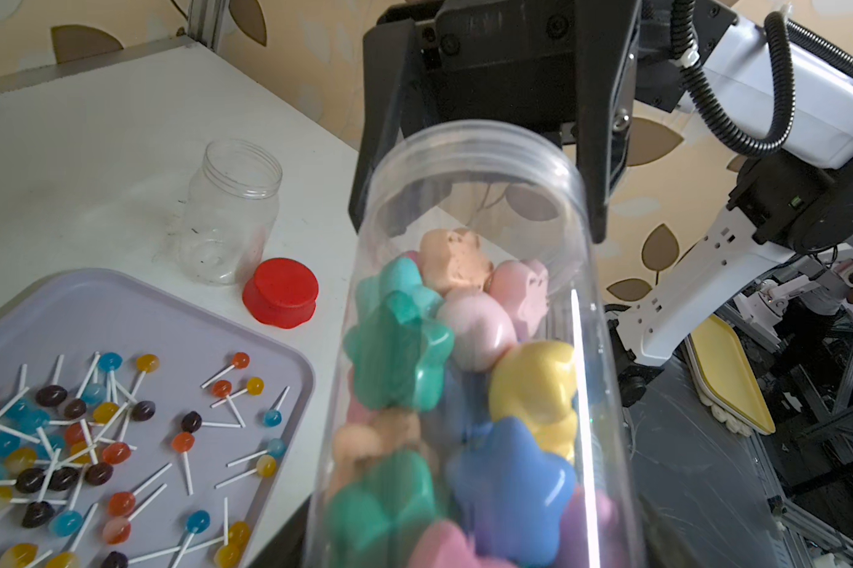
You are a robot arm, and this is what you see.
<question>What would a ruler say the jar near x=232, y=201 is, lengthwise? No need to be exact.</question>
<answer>14 cm</answer>
